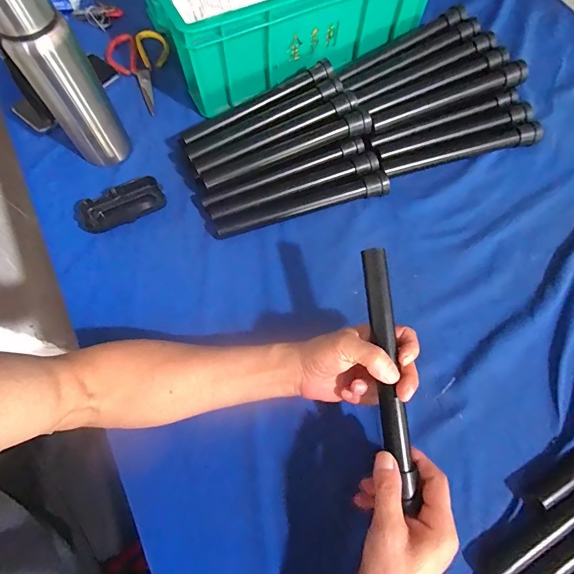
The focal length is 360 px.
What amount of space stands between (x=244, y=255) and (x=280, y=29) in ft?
1.030

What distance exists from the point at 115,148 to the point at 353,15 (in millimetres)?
395

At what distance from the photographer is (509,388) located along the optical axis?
16.71 inches

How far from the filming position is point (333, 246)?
49.8 cm

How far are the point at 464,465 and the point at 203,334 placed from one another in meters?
0.335

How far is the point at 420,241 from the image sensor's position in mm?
502

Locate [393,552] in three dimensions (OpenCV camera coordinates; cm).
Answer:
(8.6, 21.7, 29.7)

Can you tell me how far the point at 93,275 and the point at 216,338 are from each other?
18.5cm

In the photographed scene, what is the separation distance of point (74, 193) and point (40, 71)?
0.524ft

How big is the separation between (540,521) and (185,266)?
19.43 inches

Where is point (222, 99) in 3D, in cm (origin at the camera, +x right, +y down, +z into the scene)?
(-9.9, -28.7, 55.9)

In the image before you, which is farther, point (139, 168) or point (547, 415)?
point (139, 168)

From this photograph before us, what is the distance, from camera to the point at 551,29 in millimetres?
643

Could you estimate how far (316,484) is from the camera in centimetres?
39.4

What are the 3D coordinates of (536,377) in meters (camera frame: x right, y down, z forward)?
(0.293, 0.106, 0.430)

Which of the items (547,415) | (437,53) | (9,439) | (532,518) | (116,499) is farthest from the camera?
(437,53)

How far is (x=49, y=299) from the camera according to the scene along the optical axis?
3.335ft

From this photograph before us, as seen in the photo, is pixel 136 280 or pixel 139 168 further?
pixel 139 168

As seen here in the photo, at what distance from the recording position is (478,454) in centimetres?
40.1

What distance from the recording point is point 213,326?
465mm

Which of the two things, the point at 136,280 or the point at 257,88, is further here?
the point at 257,88

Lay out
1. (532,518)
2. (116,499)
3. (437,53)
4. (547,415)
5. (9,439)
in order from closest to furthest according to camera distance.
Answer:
(9,439) → (532,518) → (547,415) → (116,499) → (437,53)

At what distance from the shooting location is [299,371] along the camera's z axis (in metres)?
0.377
